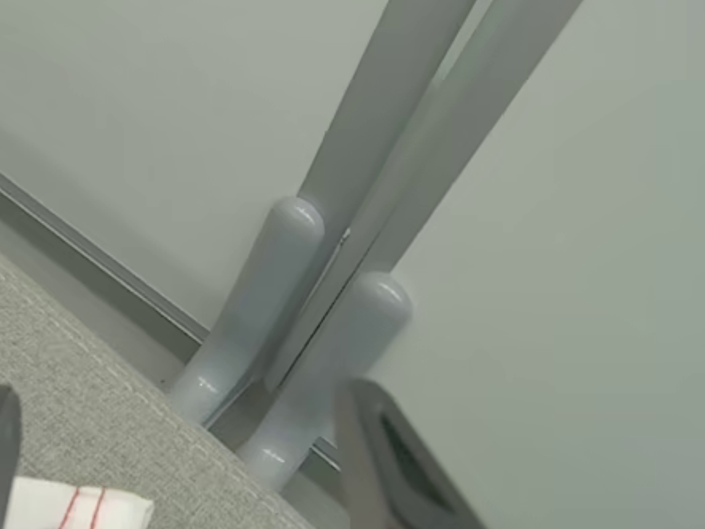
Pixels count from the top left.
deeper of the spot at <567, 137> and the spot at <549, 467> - The spot at <549, 467>
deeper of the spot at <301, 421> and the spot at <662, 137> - The spot at <301, 421>
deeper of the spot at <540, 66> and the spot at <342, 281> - The spot at <342, 281>
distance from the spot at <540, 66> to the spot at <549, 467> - 22.6 cm
